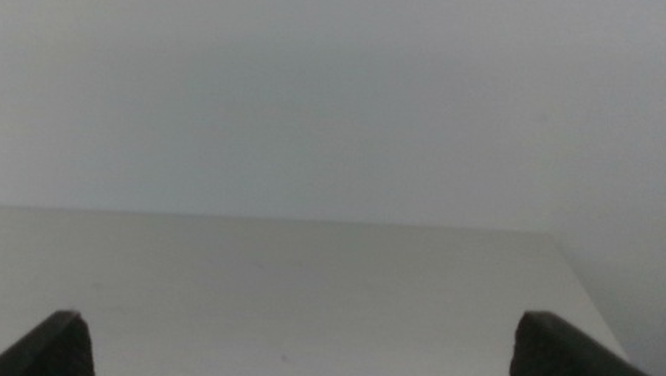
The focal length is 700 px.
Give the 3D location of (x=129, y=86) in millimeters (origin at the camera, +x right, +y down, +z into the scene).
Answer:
(-183, -92, 619)

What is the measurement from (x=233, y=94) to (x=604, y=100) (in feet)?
1.062

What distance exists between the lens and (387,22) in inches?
23.73

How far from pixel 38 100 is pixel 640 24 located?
0.528 m

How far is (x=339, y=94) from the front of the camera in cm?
62.6

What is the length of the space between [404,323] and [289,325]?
0.083 m

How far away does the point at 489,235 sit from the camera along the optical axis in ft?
2.161

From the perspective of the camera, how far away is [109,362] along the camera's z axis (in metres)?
0.449

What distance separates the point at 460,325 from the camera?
1.700 ft

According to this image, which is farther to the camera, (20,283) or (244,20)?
(244,20)

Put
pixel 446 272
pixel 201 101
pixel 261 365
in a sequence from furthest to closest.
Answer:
pixel 201 101 > pixel 446 272 > pixel 261 365

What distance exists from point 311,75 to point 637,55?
0.904ft

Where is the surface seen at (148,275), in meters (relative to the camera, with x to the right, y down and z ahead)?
(-0.147, 0.070, 0.550)

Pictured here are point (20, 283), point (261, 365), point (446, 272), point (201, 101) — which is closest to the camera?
point (261, 365)

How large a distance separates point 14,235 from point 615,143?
0.535m

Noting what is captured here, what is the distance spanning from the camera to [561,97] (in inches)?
24.93

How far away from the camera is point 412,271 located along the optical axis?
587 mm

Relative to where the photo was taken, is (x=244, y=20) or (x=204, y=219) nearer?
(x=244, y=20)

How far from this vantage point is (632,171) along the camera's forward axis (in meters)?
0.660

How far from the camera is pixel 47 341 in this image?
9.9 centimetres

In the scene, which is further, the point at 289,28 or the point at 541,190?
the point at 541,190

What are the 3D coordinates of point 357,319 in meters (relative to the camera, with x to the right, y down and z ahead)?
(0.018, 0.095, 0.517)

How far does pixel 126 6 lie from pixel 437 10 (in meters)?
0.265
